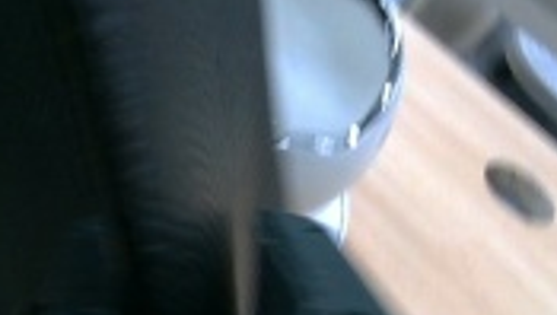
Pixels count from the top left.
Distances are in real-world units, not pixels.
Input: What's the spatial distance between the point at [472, 179] and the point at [128, 237]?
Output: About 390mm.
Input: Give the depth of the point at [141, 182] relative to the camera.
Output: Somewhere near 83mm.
Input: How far into the scene is the point at [97, 100], counting from the camera?
Output: Close to 80mm.
Input: From the camera, how far is the point at [444, 160]?
Output: Estimated at 451mm.
Input: How far apart are the point at [97, 100] and the point at [141, 182] in real space, point to point?
Output: Estimated: 11mm.
Input: is the point at [119, 87] nearer to camera compared to the point at [332, 84]
Write 1 for yes and 0 for no.
Output: 1
Input: what is distance of the point at [472, 179] to the camera
Output: Its depth is about 450mm.
